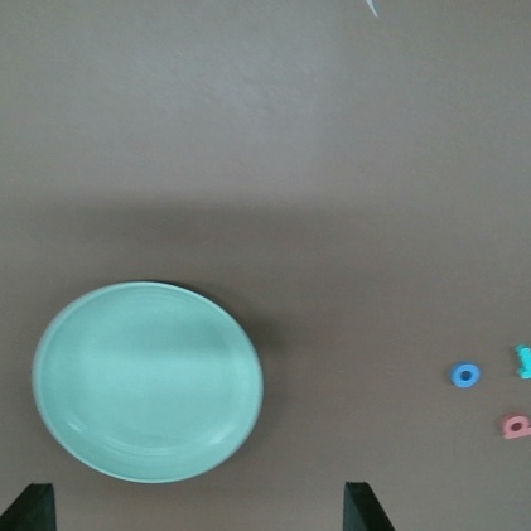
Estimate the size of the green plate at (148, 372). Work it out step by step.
Real size ≈ 19.9 cm
Edges: (33, 382), (261, 382)
Size in pixels = 261 − 33 = 228 px
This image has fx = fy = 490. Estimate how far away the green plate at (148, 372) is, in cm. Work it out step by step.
Distance from the camera = focal length × real size / size in pixels = 490 × 19.9 / 228 = 42.8 cm
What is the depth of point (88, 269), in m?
0.422
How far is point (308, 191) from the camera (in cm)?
40.5
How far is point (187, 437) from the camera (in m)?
0.467
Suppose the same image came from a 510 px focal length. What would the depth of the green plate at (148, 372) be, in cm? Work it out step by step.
Distance from the camera = focal length × real size / size in pixels = 510 × 19.9 / 228 = 44.5 cm
